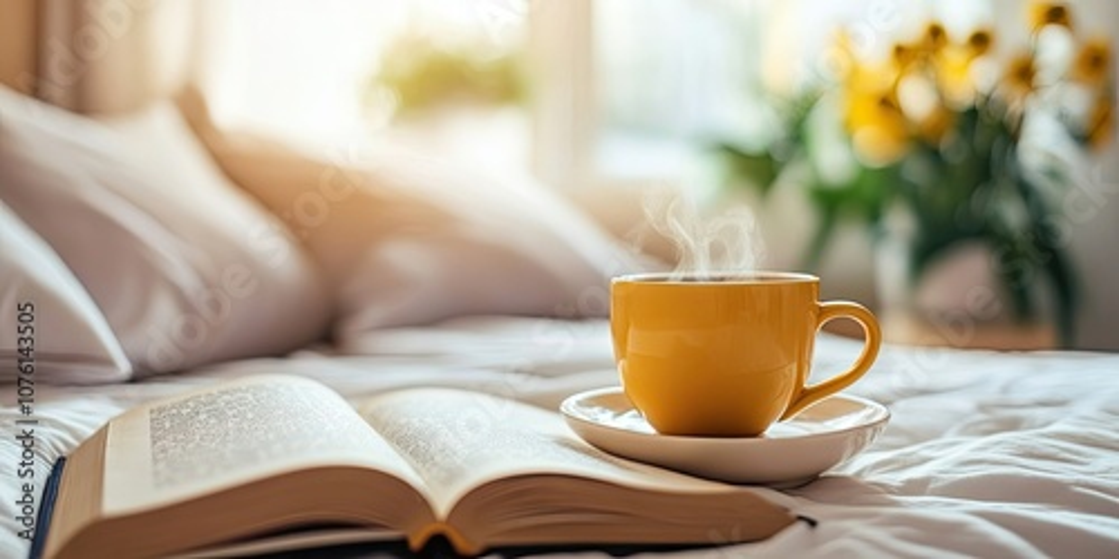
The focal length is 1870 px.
Is the camera more than 52 cm away from pixel (106,276)?
[A] Yes [B] No
-> A
Need depth of the white saucer from the camera.
[A] 132 cm [B] 82 cm [C] 51 cm
-> B
Compared with pixel (685,298), is pixel (25,139) closer to the camera?
[A] Yes [B] No
-> B
Tell me the distance between the camera and the yellow ceramic mug.
[A] 85 cm [B] 26 cm [C] 47 cm [D] 155 cm
-> A
What distance separates pixel (732,381) from the camera?
[A] 85 cm [B] 48 cm
-> A
